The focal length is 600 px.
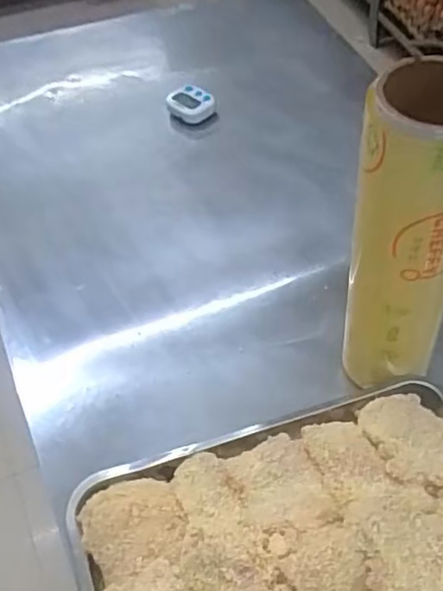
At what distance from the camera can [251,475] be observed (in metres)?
0.519

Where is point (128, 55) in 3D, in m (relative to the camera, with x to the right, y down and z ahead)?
(-0.146, -0.391, 1.191)

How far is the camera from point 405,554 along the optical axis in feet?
1.382

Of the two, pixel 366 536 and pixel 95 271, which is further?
pixel 95 271

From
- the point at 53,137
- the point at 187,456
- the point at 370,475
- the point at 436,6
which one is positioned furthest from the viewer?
the point at 436,6

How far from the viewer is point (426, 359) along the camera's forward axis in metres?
0.600

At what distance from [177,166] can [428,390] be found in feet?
1.796

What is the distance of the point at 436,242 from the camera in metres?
0.477

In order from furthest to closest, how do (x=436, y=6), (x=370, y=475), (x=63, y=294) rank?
(x=436, y=6)
(x=63, y=294)
(x=370, y=475)

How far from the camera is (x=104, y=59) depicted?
3.903 feet

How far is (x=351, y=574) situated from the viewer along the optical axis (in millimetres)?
415

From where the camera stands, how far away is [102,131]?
3.382 ft

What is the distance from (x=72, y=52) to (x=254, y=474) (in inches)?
35.27

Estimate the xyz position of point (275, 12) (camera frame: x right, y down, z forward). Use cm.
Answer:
(10.3, -46.0, 114.9)

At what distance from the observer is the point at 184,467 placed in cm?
53.9

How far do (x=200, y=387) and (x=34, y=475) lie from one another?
1.065 m

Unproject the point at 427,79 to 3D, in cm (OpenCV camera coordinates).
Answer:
(15.4, -15.4, 47.0)

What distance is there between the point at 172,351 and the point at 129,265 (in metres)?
0.181

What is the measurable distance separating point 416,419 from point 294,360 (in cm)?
19.1

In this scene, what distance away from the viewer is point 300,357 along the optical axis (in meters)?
0.698

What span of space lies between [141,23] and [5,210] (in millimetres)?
479

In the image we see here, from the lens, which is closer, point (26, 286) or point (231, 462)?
point (231, 462)

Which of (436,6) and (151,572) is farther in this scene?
(436,6)
